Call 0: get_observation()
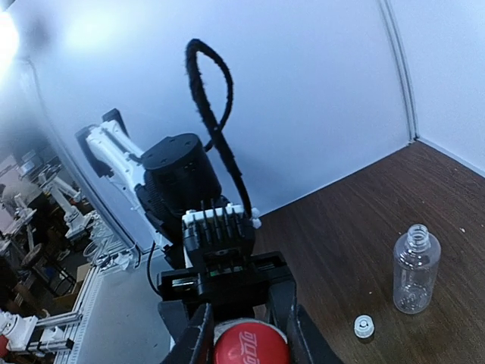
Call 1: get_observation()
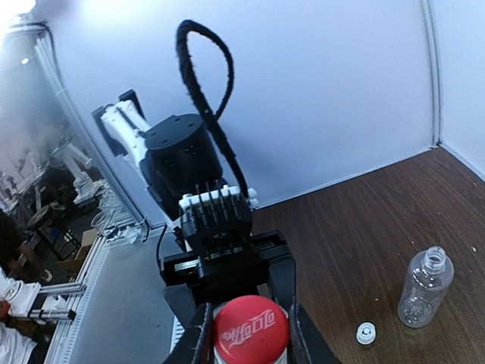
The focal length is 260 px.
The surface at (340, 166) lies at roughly 72.6 cm from the camera.
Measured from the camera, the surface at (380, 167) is 67.2 cm away.
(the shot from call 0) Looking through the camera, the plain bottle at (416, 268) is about 26.6 cm away.
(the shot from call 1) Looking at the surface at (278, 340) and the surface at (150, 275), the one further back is the surface at (150, 275).
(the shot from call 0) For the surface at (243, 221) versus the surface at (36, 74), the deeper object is the surface at (36, 74).
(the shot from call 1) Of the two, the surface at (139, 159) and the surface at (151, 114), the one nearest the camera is the surface at (139, 159).
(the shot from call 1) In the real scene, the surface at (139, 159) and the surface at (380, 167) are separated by 63.5 cm, point to point.
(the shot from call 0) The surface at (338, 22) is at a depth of 57.5 cm.
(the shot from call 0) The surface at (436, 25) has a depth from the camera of 42.5 cm.
